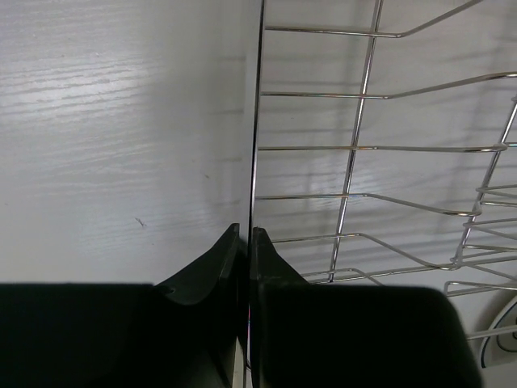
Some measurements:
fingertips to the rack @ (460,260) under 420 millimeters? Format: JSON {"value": true}
